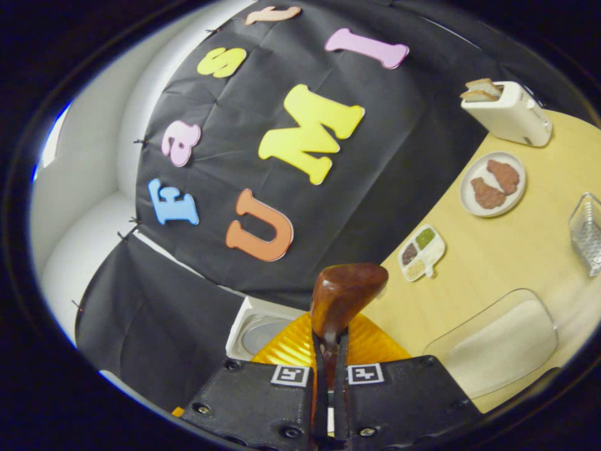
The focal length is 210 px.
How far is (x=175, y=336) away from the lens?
0.866 meters

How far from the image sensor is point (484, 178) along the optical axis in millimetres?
338

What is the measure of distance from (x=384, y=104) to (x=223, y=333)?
1.370 m

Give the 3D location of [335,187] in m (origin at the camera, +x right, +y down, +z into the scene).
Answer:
(0.122, -0.154, 0.698)

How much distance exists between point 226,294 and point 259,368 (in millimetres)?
944

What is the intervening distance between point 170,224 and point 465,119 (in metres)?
1.345

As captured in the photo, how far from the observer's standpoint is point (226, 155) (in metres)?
0.735

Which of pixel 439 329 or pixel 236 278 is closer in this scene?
pixel 439 329

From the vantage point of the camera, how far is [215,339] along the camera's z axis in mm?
896

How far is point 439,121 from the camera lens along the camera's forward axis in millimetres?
464

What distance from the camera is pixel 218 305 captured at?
88.5 centimetres

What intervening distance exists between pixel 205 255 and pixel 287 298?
0.454 metres

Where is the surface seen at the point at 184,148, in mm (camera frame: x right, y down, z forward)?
(-536, -391, 733)

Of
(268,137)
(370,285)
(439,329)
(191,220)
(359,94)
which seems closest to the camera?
(370,285)

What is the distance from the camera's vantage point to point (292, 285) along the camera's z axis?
874 millimetres

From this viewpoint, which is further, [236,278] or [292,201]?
[236,278]

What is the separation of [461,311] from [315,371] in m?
0.400

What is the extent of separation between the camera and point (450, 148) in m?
0.496

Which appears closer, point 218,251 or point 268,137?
point 268,137

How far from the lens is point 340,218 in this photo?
0.743m

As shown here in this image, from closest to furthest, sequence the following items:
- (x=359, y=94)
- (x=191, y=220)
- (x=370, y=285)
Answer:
1. (x=370, y=285)
2. (x=359, y=94)
3. (x=191, y=220)

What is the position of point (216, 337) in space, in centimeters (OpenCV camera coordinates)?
(-50.1, 70.6, 89.6)

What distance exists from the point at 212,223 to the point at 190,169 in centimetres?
30.1
